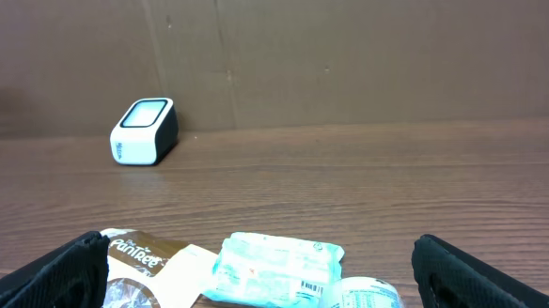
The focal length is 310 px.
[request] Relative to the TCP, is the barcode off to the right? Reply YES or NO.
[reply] YES
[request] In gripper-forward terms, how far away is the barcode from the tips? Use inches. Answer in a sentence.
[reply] The remaining forward travel before the fingers are even with the barcode is 4.6 inches.
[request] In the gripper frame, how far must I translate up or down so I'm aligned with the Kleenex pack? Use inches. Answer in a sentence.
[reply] Aligning the fingers with the Kleenex pack, as seen in the wrist camera, takes a vertical move of 6.2 inches down.
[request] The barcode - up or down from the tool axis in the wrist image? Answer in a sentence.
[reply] Going by the hand-eye camera, the hand must shift toward the barcode down.
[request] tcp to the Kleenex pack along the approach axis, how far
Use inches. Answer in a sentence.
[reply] Along the gripper's pointing direction, the Kleenex pack lies ahead of the fingertips by 5.2 inches.
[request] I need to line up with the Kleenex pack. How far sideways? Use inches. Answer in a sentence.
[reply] Taken left-right from the claw, the Kleenex pack is located 0.2 inches to the right.
